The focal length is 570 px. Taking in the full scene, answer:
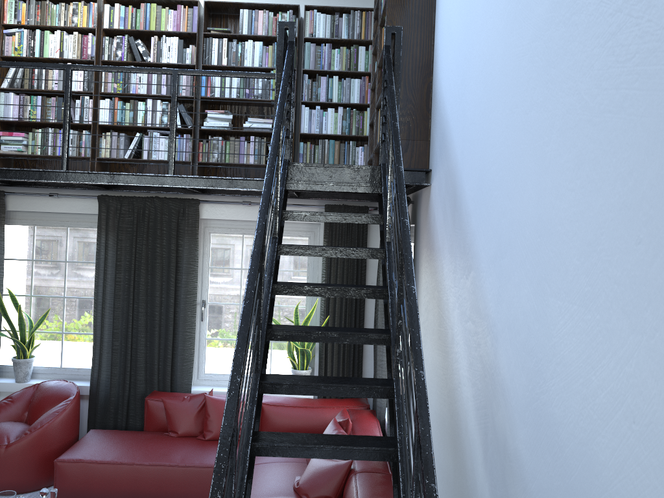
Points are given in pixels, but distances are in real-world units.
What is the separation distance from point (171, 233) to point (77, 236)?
101 cm

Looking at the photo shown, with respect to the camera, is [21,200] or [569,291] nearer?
[569,291]

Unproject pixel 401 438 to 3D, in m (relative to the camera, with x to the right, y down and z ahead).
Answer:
(0.25, 0.77, 2.07)

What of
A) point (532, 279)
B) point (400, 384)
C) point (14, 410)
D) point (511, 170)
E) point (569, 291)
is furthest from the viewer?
point (14, 410)

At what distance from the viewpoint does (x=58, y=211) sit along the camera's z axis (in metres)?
5.39

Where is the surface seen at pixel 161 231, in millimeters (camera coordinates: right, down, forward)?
(-1569, 54, 5295)

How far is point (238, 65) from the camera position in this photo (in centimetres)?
515

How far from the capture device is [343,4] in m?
5.43

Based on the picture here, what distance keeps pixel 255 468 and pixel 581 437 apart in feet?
11.3

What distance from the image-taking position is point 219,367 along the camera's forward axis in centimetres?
553

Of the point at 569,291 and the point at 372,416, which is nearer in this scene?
the point at 569,291

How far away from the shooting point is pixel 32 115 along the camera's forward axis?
5130 mm

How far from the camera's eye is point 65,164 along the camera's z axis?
176 inches

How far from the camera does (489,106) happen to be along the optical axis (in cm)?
215

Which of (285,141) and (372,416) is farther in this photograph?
(372,416)

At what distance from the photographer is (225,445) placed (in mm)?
1578

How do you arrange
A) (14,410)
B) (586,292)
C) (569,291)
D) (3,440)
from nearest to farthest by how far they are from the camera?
(586,292) → (569,291) → (3,440) → (14,410)

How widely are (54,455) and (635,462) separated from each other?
15.4 feet

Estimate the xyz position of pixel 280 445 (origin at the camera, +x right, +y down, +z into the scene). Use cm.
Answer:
(-19, 79, 208)

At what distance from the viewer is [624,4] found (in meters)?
1.17

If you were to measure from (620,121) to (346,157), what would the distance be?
403cm

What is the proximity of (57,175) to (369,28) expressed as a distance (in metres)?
2.92

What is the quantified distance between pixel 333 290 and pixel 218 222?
3104 millimetres
